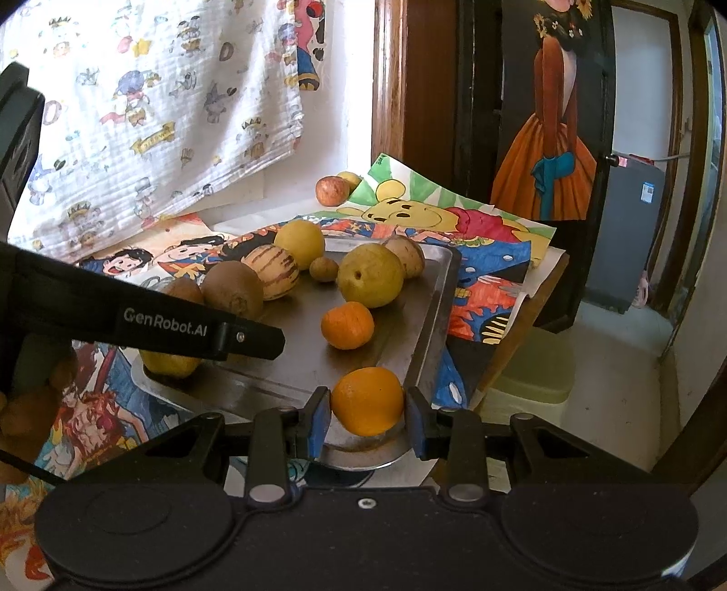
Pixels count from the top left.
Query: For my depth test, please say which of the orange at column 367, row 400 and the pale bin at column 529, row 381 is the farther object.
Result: pale bin
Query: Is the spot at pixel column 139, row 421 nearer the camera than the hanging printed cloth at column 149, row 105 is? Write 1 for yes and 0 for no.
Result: 1
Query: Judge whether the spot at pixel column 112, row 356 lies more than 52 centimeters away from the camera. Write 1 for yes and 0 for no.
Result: 0
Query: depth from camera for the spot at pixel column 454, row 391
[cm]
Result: 20.4
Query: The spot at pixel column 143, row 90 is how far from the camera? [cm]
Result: 31.6
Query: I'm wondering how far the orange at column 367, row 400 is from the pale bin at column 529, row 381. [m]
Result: 0.574
